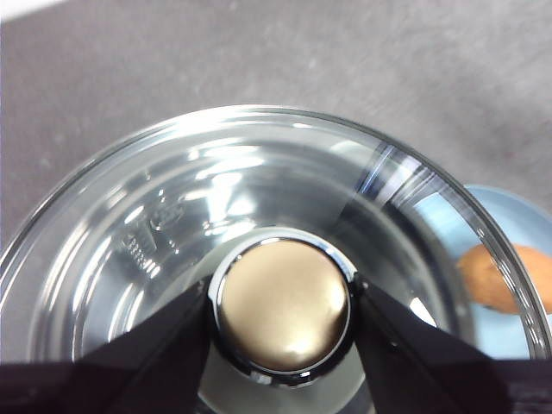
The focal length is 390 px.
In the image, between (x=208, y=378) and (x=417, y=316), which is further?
(x=208, y=378)

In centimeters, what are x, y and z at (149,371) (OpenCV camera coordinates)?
(-2.6, 3.2, 7.8)

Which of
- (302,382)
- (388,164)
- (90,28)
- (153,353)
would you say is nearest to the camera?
(153,353)

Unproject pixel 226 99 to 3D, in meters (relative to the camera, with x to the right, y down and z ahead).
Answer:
(-0.067, -0.129, 0.469)

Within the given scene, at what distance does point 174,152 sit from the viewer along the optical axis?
0.643 ft

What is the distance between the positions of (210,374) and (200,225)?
0.318 feet

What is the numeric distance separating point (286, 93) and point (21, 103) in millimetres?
300

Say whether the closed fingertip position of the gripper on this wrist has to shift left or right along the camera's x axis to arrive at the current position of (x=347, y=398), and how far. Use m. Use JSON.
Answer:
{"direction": "right", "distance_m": 0.021}

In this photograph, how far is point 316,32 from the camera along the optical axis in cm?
54.7

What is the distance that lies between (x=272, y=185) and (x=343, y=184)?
0.123ft

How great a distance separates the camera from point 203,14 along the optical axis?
0.541 metres

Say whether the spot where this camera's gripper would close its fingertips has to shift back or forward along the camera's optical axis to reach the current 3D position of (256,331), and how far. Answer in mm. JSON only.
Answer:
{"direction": "back", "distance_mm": 28}

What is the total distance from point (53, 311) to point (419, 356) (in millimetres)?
158

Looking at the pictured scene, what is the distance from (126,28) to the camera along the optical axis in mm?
512

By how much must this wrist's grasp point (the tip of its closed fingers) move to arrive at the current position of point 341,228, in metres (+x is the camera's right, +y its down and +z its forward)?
(0.031, -0.016, 0.071)

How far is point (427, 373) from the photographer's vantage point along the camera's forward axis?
7.4 cm

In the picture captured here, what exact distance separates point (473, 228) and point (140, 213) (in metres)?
0.160

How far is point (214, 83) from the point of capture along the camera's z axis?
48.0 cm

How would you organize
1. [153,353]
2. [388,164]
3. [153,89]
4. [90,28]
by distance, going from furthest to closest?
1. [90,28]
2. [153,89]
3. [388,164]
4. [153,353]

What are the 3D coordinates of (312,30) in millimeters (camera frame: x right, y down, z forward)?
(42, -247, 548)

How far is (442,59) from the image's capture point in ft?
1.788

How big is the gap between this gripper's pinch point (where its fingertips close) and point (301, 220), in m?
0.079

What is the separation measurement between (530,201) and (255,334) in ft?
1.459

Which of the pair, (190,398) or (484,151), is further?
(484,151)

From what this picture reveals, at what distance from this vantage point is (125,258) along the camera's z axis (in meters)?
0.191

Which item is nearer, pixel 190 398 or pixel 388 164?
pixel 190 398

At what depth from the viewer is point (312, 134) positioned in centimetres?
19.8
